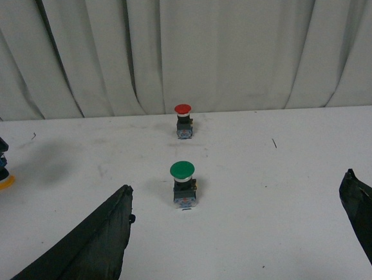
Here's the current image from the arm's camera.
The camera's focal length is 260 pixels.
does the green button at <183, 183> fall within 10 centimetres of gripper tips
Return a boolean. false
